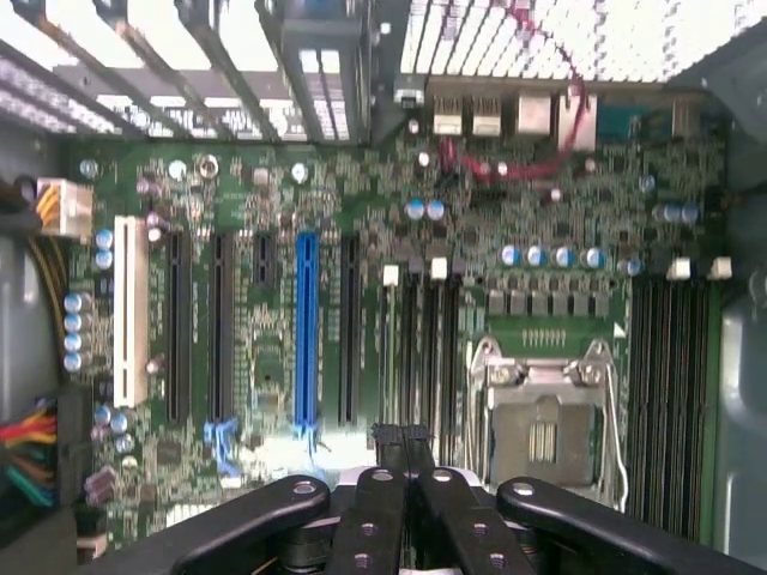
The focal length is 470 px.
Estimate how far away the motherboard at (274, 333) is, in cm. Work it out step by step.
Physical span ≈ 27.1 cm
Opposite edges: (67, 347), (630, 310)
Span in the image = √((630 − 67)² + (347 − 310)²) = 564 px
Depth = focal length × physical span / span in the image = 470 × 27.1 / 564 = 22.6 cm
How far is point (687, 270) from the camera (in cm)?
21.5
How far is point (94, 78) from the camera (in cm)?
15.6
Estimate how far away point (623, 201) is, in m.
0.23
